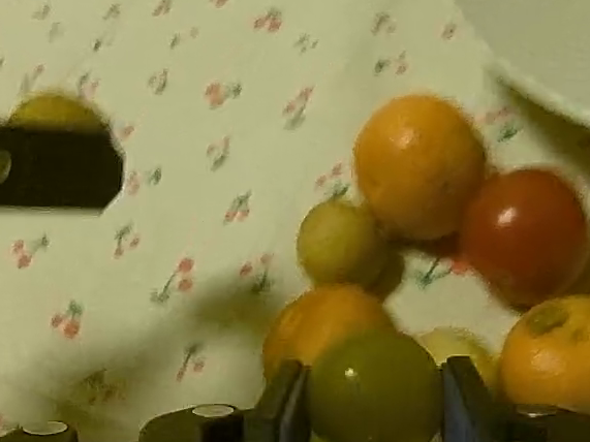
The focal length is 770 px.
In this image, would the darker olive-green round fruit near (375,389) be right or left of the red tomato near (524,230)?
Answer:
left
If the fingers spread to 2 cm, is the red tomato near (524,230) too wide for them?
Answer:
yep
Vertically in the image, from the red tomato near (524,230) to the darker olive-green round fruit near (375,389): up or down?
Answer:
down
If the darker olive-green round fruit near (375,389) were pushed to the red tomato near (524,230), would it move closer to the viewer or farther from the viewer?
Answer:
farther
